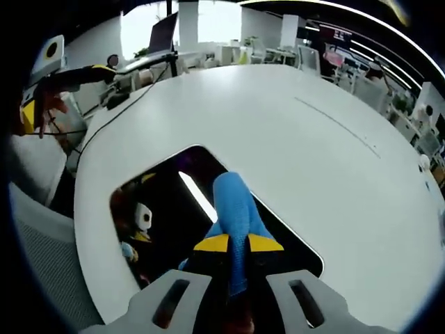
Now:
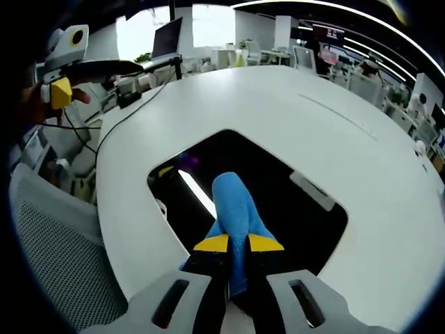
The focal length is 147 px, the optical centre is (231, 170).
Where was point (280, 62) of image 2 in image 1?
[284, 62]
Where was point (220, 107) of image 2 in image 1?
[198, 114]
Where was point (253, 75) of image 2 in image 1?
[248, 74]
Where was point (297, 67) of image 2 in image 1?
[301, 67]
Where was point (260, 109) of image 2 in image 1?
[243, 117]
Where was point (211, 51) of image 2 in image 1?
[215, 46]
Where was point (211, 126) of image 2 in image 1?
[182, 139]
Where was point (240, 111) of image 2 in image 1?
[219, 120]
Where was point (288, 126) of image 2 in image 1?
[273, 141]
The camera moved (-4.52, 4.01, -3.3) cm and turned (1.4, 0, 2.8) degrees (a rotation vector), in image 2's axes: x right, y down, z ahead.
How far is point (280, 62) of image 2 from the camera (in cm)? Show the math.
Match in image 1: (284, 62)
Lens distortion: too large to triangulate
Estimated depth ≈ 276.6 cm
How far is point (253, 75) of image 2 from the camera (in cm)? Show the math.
Match in image 1: (248, 74)
Lens distortion: too large to triangulate
Estimated depth ≈ 53.7 cm
